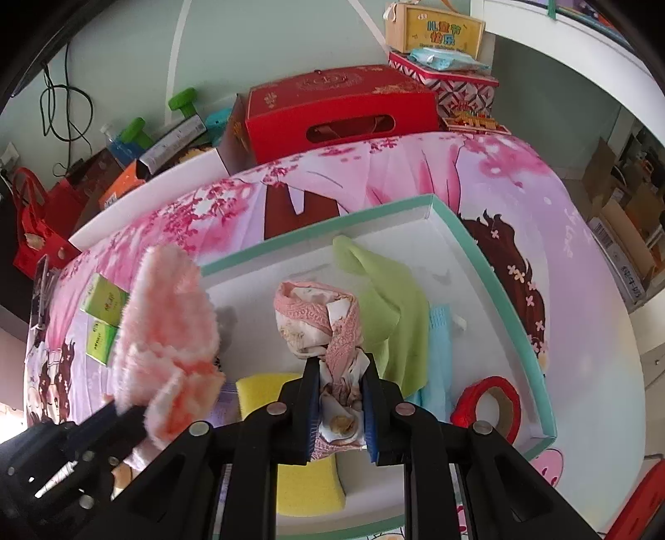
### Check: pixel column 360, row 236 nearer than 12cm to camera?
No

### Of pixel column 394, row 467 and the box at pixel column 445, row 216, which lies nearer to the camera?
Closer: pixel column 394, row 467

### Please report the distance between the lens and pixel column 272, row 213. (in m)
It's roughly 0.266m from the lens.

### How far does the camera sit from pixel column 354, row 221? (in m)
Depth: 0.218m.

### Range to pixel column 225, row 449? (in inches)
2.5in or so.

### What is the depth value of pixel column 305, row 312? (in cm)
11.9cm.

